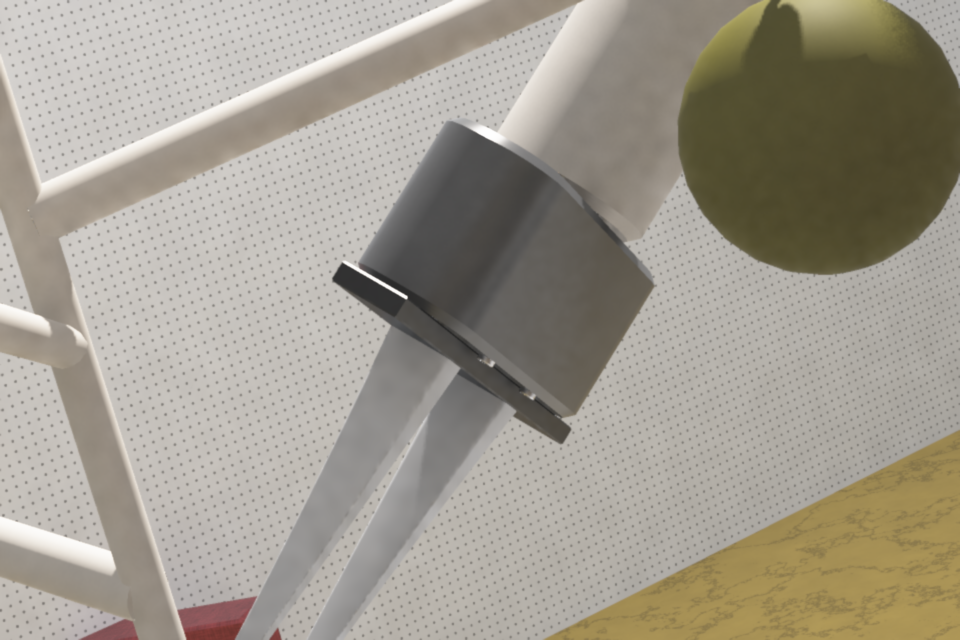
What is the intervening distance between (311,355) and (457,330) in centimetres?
247.1

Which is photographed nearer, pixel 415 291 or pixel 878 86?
pixel 878 86

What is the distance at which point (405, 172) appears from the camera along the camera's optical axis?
3.170 m

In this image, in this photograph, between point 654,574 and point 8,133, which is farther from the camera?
point 654,574

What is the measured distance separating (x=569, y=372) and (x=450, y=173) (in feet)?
0.282

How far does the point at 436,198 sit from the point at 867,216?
13.6 cm

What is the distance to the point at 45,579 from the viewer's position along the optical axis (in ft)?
1.728

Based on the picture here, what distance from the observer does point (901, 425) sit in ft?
11.923

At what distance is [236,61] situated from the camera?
3.038 m

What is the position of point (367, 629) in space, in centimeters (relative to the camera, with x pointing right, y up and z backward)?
(-14.2, -39.1, -314.8)

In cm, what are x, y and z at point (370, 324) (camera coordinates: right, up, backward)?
(-13.8, -0.6, -314.5)

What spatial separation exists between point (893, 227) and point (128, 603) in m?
0.184

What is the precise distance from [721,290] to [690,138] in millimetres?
2910

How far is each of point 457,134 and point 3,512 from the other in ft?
7.616

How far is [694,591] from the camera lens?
331.3cm

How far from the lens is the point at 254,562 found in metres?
3.060

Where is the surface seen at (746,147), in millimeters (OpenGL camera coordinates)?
(58, 37, -539)

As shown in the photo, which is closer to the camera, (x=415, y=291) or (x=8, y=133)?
(x=8, y=133)

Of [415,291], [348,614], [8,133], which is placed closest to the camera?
[8,133]

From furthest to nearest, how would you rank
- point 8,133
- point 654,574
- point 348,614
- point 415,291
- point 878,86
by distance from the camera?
point 654,574, point 348,614, point 415,291, point 878,86, point 8,133

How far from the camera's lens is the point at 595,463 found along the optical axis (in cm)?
333.7

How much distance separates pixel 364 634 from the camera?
10.322 feet

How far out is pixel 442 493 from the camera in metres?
0.695
